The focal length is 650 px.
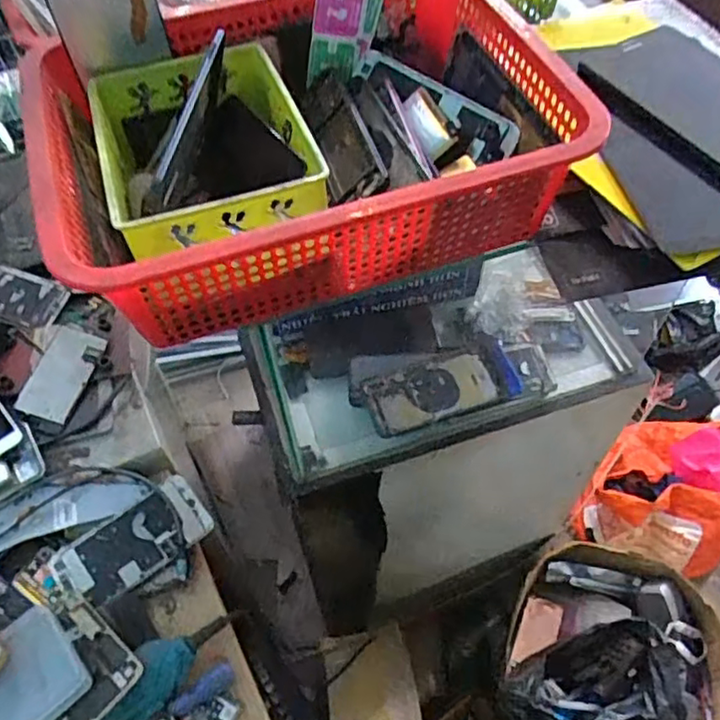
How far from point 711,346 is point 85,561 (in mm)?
1441

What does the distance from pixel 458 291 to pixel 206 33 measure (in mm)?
432

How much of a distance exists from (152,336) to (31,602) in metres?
0.392

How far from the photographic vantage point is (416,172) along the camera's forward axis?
44.1 cm

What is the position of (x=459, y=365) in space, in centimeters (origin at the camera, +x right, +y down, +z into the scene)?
(11.2, 0.6, 72.7)

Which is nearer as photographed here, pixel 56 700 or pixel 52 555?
pixel 56 700

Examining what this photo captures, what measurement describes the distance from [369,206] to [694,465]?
3.618 feet

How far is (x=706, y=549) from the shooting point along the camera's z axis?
1.202 metres

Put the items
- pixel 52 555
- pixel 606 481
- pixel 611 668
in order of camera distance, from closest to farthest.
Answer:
1. pixel 52 555
2. pixel 611 668
3. pixel 606 481

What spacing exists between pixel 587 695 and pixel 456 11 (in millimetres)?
983

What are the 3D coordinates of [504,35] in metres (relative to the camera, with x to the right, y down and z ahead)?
(0.102, -0.228, 0.460)

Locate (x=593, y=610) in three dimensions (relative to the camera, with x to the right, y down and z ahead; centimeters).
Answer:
(41.7, 44.8, 114.2)

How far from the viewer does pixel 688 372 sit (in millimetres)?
1501

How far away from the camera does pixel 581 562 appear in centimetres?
116.1

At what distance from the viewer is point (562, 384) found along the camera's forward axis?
0.748m

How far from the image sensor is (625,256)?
1.462 feet

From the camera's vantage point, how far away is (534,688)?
940 mm

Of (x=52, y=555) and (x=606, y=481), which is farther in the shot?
(x=606, y=481)

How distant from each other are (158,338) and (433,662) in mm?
1028

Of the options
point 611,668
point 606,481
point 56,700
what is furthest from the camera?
point 606,481

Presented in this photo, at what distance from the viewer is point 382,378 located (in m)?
0.732

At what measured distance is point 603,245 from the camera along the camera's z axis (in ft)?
1.509

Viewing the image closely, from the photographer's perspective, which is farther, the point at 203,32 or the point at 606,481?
the point at 606,481
